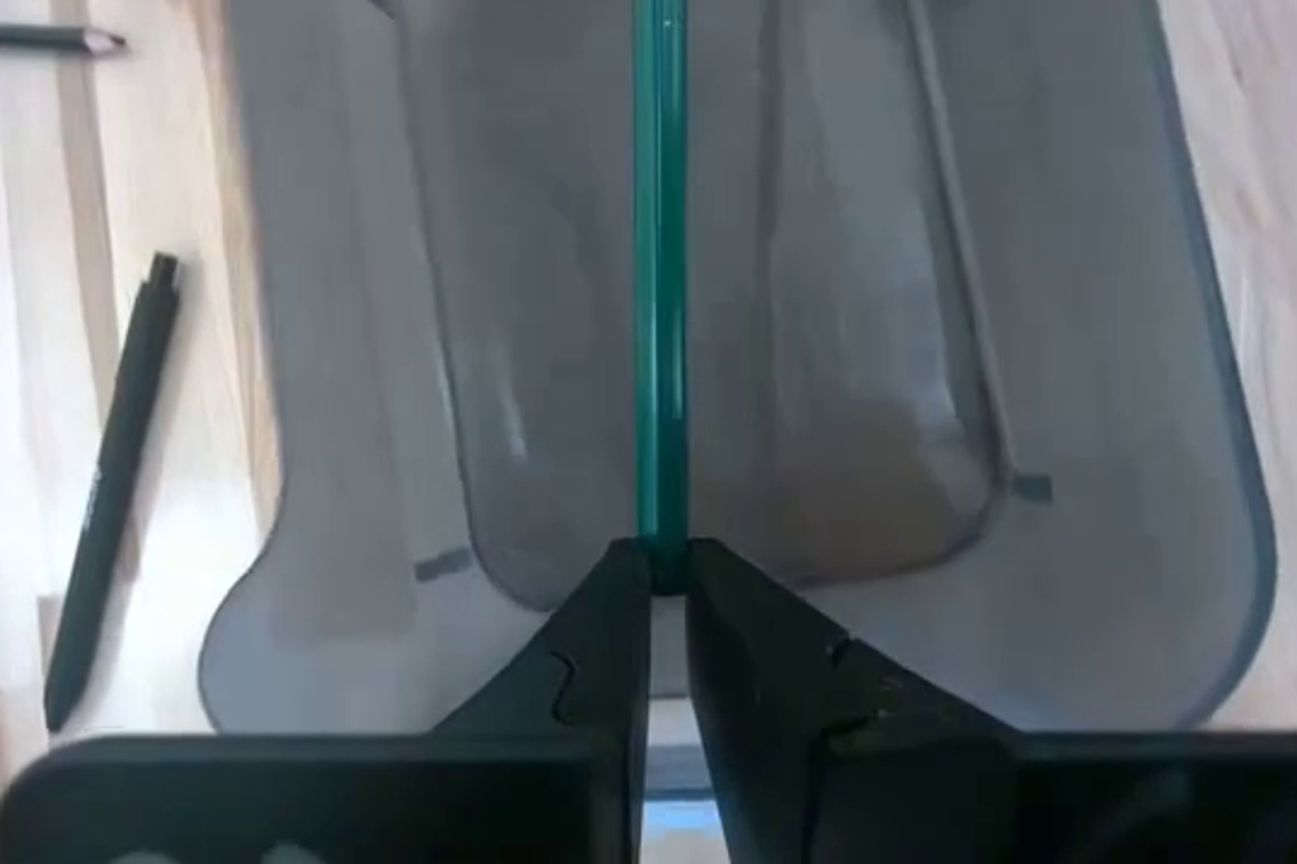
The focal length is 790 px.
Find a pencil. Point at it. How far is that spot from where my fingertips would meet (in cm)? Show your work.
Where the fingertips would meet: at (666, 566), depth ≈ 10.9 cm
Pencil: at (156, 308), depth ≈ 23.1 cm
Ahead = object depth − fingertip depth = 23.1 − 10.9 = 12.2 cm
Right of the fingertips ≈ -13.9 cm
Down from the fingertips ≈ -5.5 cm
Distance = √(ahead² + right² + down²) = √(12.2² + (-13.9)² + (-5.5)²) = 19.3 cm
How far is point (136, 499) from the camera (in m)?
0.233
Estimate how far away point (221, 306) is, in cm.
22.8
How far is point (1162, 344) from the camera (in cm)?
15.2
